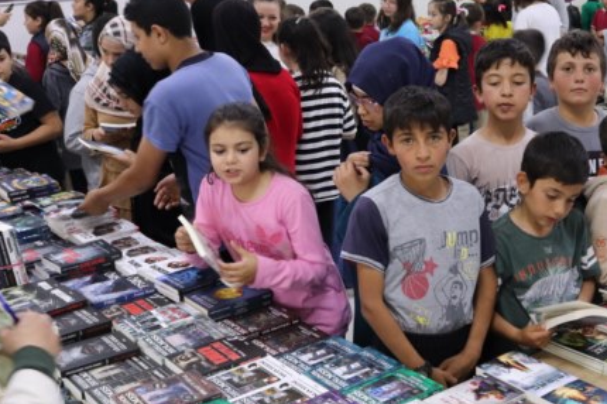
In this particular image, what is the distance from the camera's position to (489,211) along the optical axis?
2.66 m

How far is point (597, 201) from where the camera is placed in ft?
8.34

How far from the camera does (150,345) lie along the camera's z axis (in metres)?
2.39

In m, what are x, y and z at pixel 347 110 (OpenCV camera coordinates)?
(0.22, -0.44, 4.01)

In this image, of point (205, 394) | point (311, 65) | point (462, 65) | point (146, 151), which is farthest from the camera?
point (462, 65)

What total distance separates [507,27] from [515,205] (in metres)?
5.50

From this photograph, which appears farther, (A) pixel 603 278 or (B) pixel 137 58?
(B) pixel 137 58

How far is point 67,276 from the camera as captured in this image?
294cm

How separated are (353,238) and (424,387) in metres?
0.46

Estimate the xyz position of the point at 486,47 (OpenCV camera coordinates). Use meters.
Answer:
(0.63, -0.54, 2.79)

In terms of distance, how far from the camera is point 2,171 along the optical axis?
4.34m

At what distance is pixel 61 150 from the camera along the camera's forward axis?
5726mm

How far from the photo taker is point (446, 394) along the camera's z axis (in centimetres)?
203

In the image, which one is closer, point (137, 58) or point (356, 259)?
point (356, 259)

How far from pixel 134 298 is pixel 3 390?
1.11 meters

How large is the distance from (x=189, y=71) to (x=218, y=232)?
1.94 ft

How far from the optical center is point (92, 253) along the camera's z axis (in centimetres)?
306

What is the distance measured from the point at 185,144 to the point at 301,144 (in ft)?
2.87

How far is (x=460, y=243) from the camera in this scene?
2282mm

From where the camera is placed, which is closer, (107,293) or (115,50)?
(107,293)

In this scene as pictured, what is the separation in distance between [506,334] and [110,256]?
145cm

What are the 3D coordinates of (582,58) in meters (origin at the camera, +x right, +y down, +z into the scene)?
(0.96, -0.49, 2.74)

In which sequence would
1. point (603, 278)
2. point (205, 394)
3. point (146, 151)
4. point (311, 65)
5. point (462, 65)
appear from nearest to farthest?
1. point (205, 394)
2. point (603, 278)
3. point (146, 151)
4. point (311, 65)
5. point (462, 65)
